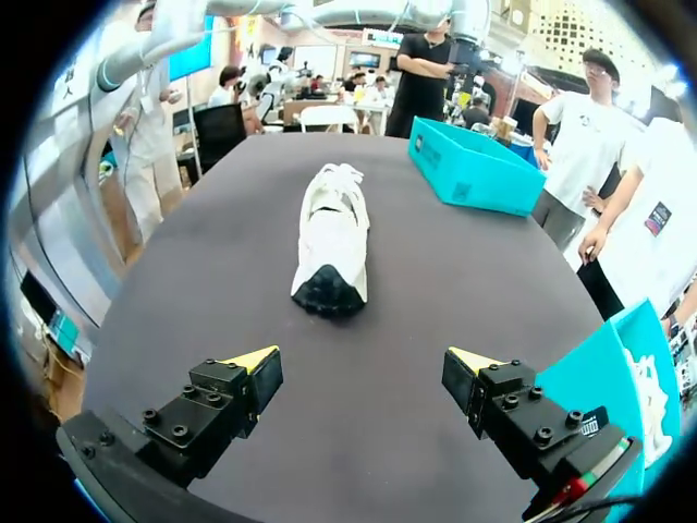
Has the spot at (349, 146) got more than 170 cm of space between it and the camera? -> No
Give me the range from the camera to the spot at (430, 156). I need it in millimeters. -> 542 mm
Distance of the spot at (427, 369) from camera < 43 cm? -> Yes
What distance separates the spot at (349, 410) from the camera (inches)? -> 7.5 in
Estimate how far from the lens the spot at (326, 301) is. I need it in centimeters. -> 25.6 cm
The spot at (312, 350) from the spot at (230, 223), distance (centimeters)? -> 28.9 cm
